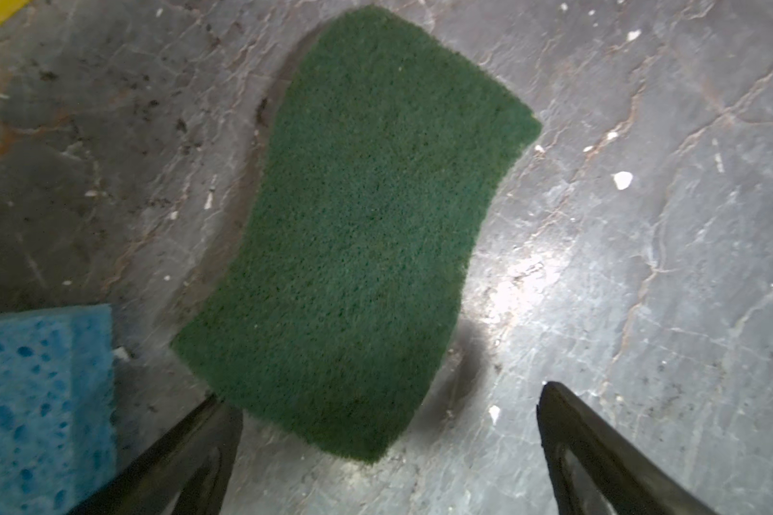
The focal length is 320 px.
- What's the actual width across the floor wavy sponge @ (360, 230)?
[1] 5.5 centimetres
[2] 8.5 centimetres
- 2
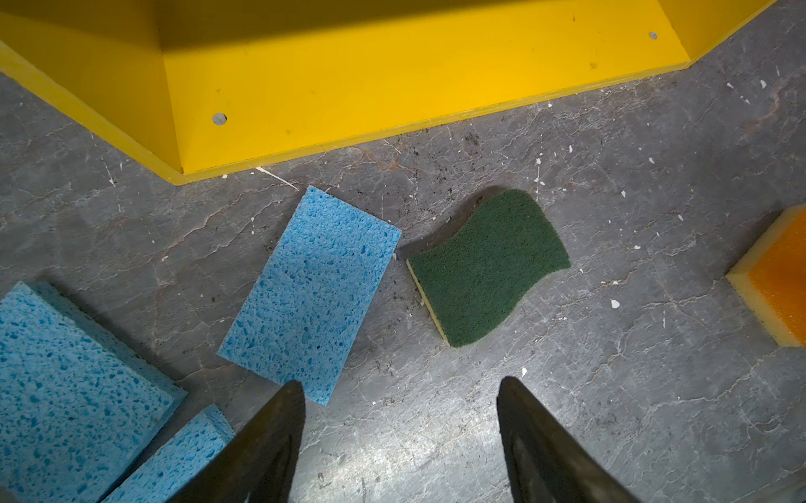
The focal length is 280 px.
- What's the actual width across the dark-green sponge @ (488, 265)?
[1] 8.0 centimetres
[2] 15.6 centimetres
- 1
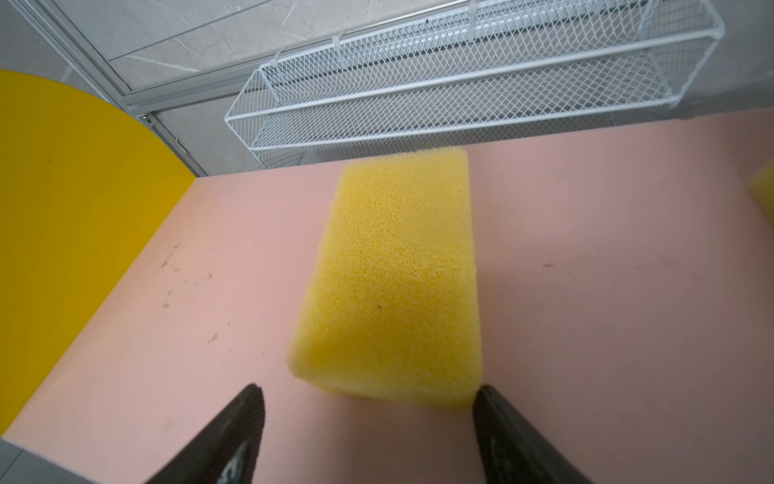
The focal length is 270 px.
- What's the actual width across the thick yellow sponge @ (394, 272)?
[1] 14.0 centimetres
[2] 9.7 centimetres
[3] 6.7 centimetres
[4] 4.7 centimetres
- 3
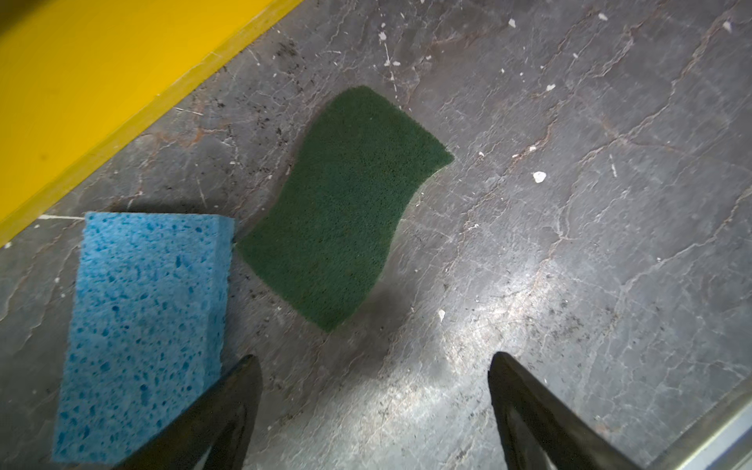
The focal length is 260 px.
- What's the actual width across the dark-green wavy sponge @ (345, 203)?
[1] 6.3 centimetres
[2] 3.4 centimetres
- 1
